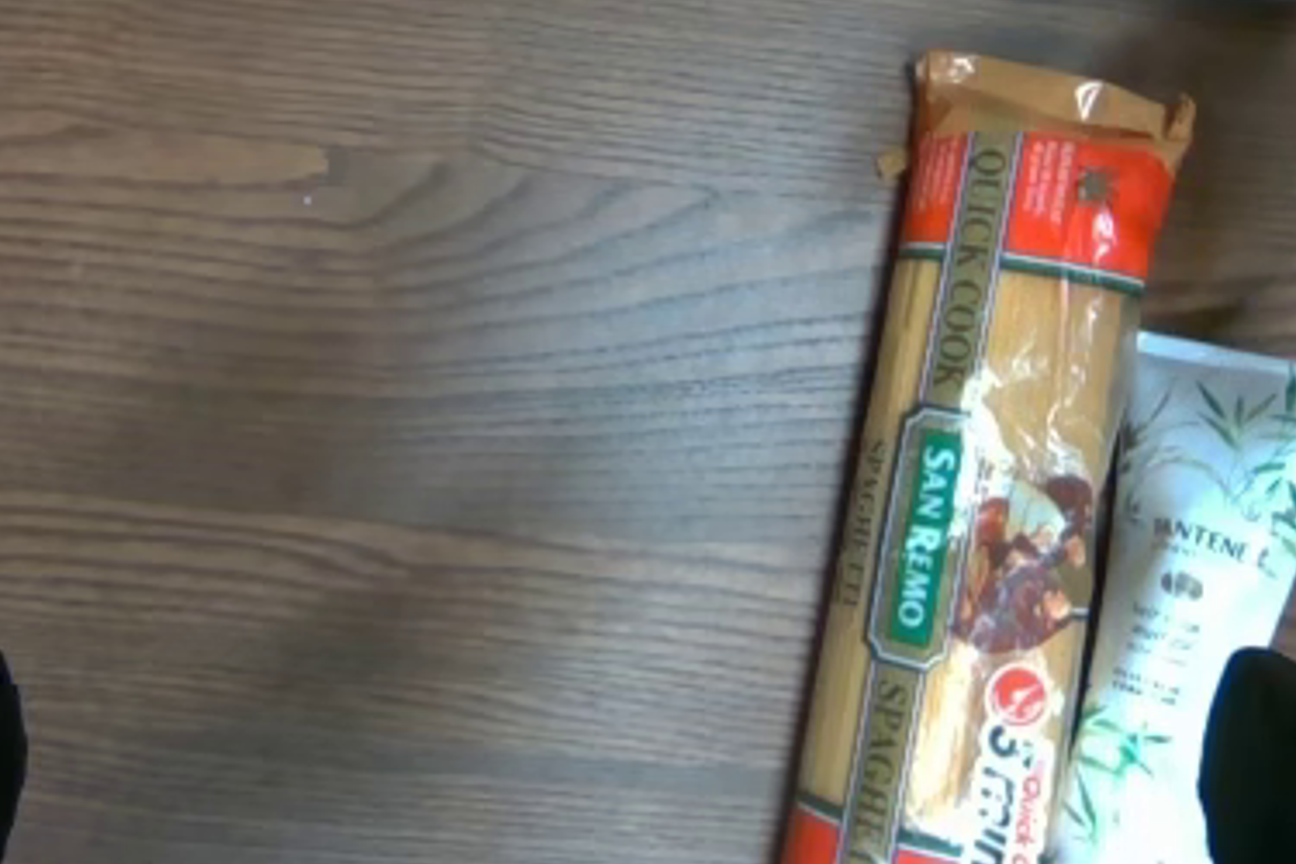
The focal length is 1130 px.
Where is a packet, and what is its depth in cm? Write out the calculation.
Location: (1045, 150)
Endpoints: (851, 489), (1092, 531)
Span in the image = √((1092 - 851)² + (531 - 489)²) = 245 px
Physical span ≈ 7.5 cm
Distance from the camera = focal length × physical span / span in the image = 1130 × 7.5 / 245 = 34.6 cm
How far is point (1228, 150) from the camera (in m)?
0.407
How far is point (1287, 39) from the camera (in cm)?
41.3
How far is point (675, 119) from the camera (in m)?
0.394
